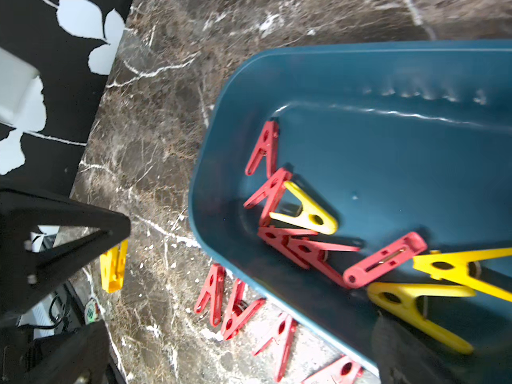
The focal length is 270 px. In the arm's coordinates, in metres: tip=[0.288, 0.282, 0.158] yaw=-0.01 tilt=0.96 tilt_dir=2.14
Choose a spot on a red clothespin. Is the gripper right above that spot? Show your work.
Red clothespin: pixel (367, 271)
Spot straight below the gripper: (342, 301)
Error right in the image ≈ 0.018 m
Error up in the image ≈ 0.018 m
Image right, in the arm's axes = (cos(yaw), sin(yaw)) = (cos(-0.01), sin(-0.01)) = (1.000, -0.010)
Image up, in the arm's axes = (-sin(yaw), cos(yaw)) = (0.010, 1.000)
Move = error right × image right + error up × image up = 0.018 × (1.000, -0.010) + 0.018 × (0.010, 1.000) = (0.018, 0.018) m
New position = tip + move = (0.288, 0.282) + (0.018, 0.018) = (0.306, 0.300) m
Length of the move = √(0.018² + 0.018²) = 0.025 m
Lined up (within 0.02 m)? 0.025 ≥ 0.02, so no
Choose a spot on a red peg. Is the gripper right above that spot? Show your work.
Red peg: pixel (269, 134)
Spot straight below the gripper: (342, 301)
Error right in the image ≈ -0.058 m
Error up in the image ≈ 0.136 m
Image right, in the arm's axes = (cos(yaw), sin(yaw)) = (cos(-0.01), sin(-0.01)) = (1.000, -0.010)
Image up, in the arm's axes = (-sin(yaw), cos(yaw)) = (0.010, 1.000)
Move = error right × image right + error up × image up = -0.058 × (1.000, -0.010) + 0.136 × (0.010, 1.000) = (-0.057, 0.137) m
New position = tip + move = (0.288, 0.282) + (-0.057, 0.137) = (0.231, 0.419) m
Length of the move = √((-0.057)² + 0.137²) = 0.148 m
Lined up (within 0.02 m)? 0.148 ≥ 0.02, so no
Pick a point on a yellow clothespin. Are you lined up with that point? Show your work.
Yellow clothespin: pixel (444, 266)
Spot straight below the gripper: (342, 301)
Error right in the image ≈ 0.060 m
Error up in the image ≈ 0.022 m
Image right, in the arm's axes = (cos(yaw), sin(yaw)) = (cos(-0.01), sin(-0.01)) = (1.000, -0.010)
Image up, in the arm's axes = (-sin(yaw), cos(yaw)) = (0.010, 1.000)
Move = error right × image right + error up × image up = 0.060 × (1.000, -0.010) + 0.022 × (0.010, 1.000) = (0.060, 0.021) m
New position = tip + move = (0.288, 0.282) + (0.060, 0.021) = (0.348, 0.303) m
Length of the move = √(0.060² + 0.021²) = 0.064 m
Lined up (within 0.02 m)? 0.064 ≥ 0.02, so no
